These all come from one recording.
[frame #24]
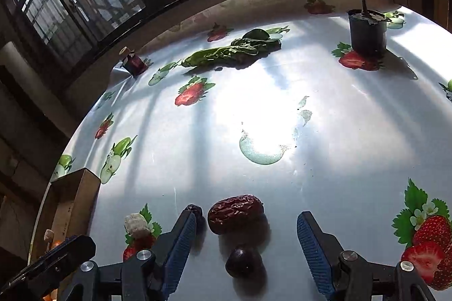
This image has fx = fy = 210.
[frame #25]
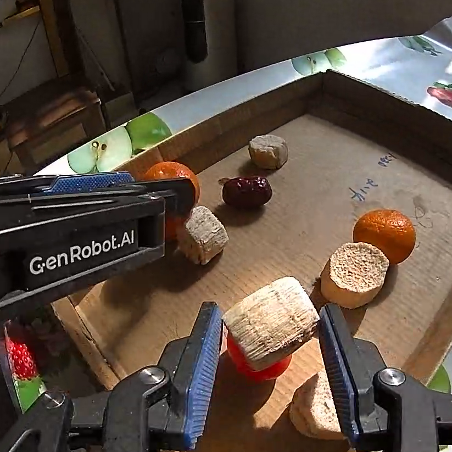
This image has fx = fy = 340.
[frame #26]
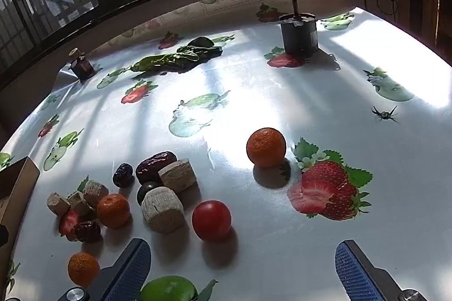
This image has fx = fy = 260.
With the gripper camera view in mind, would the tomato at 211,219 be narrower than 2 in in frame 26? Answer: yes
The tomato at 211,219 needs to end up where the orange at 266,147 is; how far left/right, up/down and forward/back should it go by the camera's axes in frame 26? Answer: 1.6 in right, 2.1 in up, 1.5 in forward
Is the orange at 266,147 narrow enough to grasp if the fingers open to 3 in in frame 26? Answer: yes
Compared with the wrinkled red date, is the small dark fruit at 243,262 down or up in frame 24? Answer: down
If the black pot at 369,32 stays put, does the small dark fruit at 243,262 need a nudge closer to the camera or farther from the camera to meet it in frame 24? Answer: farther
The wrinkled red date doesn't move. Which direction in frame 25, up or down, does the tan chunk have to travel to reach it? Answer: up
